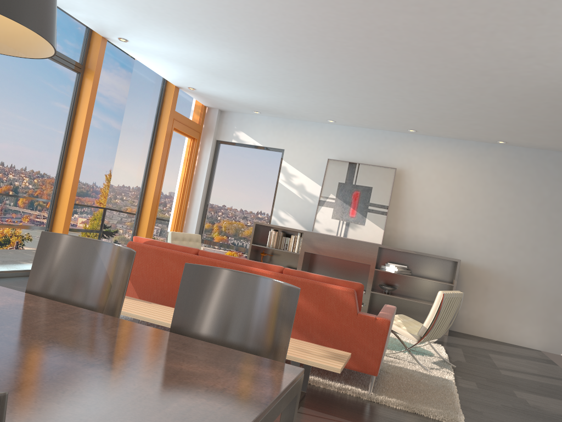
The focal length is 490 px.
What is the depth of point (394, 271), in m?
7.821
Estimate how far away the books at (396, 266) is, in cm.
784.2
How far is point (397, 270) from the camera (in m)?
7.822
